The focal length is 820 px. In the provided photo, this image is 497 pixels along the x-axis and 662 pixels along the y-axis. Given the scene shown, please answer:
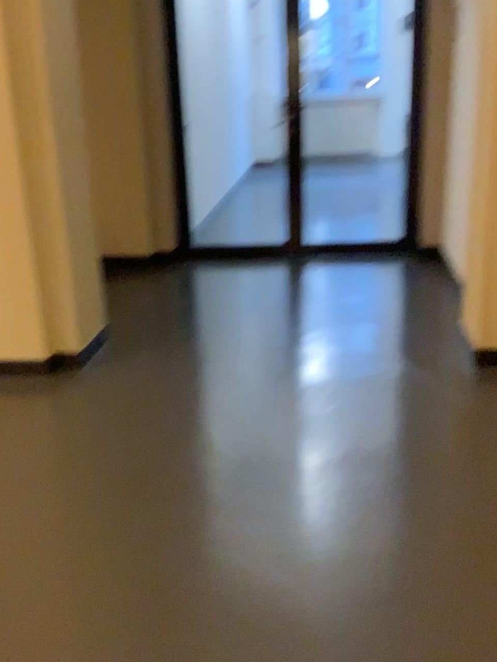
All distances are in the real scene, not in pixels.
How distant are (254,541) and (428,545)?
527mm

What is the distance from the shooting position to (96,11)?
4124 mm

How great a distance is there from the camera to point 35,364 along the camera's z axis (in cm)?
421

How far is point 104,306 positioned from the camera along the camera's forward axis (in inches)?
189

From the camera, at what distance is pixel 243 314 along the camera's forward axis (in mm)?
4605

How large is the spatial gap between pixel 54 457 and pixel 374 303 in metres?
2.22

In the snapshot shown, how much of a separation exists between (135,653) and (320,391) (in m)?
1.81

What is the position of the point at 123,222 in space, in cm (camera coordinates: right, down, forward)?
(-67, -58, 445)

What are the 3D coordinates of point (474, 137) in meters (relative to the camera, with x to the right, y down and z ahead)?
(1.03, -0.88, 3.87)

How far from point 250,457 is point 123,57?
223 centimetres

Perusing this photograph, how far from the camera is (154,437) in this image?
3.37 m

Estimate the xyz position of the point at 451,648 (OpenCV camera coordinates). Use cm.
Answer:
(52, 81, 207)

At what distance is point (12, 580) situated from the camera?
242cm

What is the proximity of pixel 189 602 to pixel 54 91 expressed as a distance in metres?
2.58

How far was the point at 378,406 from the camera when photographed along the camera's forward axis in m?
3.52

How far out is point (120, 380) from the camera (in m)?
3.98

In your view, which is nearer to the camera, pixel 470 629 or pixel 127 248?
pixel 470 629

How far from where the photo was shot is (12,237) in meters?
4.12

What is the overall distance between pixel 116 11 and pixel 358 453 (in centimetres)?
252
